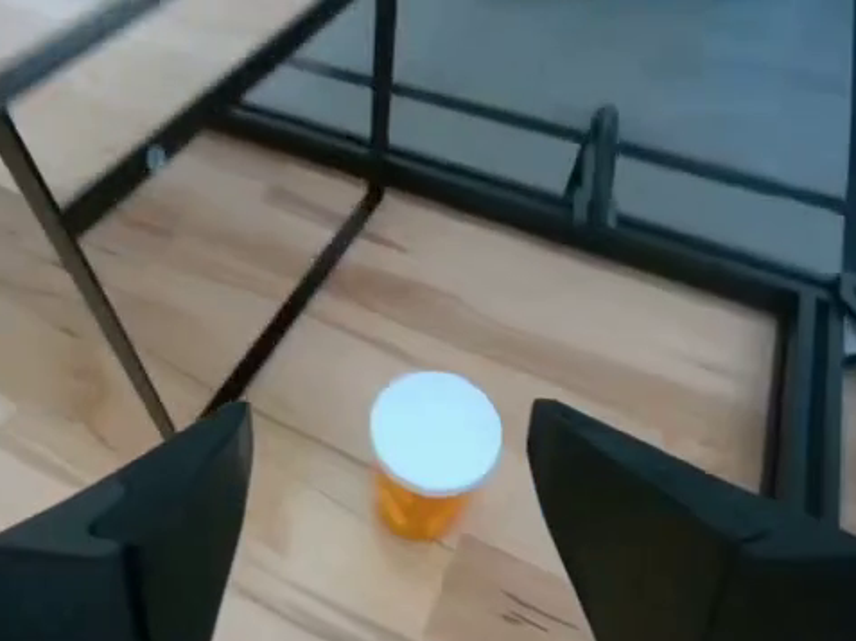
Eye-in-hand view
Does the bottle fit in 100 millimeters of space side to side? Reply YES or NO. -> YES.
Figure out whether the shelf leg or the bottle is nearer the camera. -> The shelf leg.
